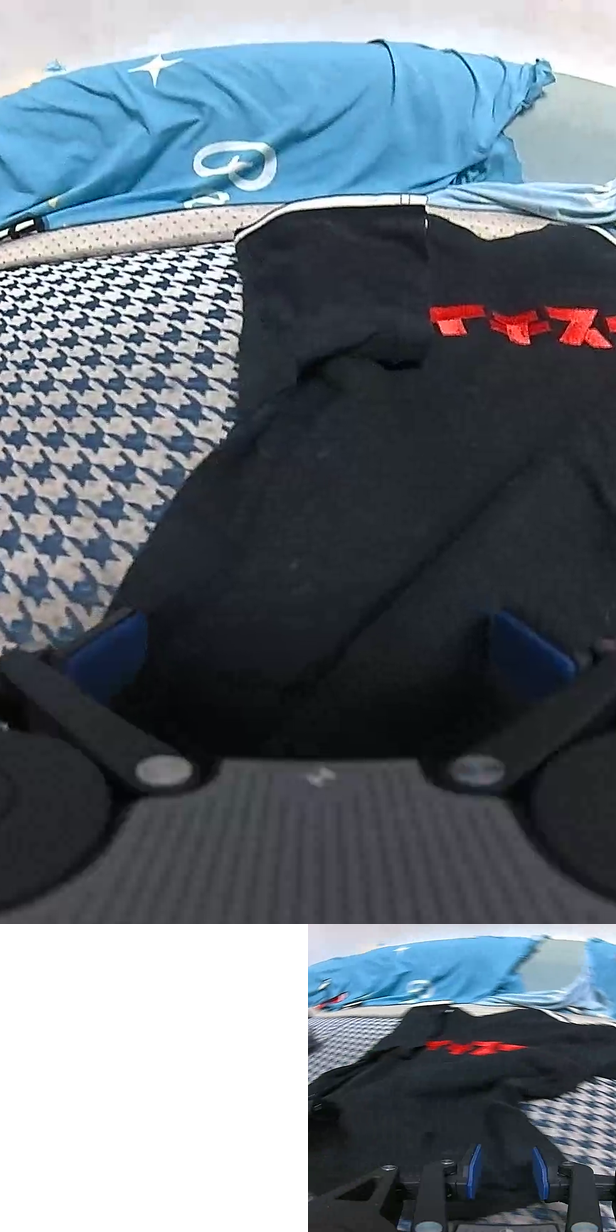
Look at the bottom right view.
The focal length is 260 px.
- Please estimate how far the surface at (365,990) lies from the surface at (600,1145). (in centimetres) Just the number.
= 69.8
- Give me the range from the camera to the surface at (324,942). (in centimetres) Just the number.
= 83.4
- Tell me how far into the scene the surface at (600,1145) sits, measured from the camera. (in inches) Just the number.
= 9.1
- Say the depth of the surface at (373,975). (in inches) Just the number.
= 26.8
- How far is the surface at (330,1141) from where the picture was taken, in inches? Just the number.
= 10.9
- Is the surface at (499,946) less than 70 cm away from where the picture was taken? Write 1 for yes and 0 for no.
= 1
